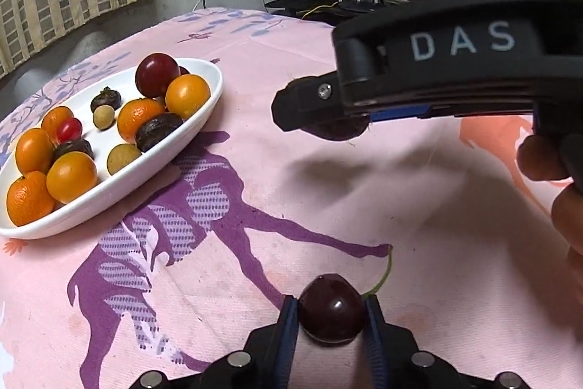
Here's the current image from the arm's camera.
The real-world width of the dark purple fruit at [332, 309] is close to 2.8 centimeters.
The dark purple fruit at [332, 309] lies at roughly 10.7 centimeters from the camera.
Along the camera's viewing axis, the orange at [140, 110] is 17.3 centimeters out.
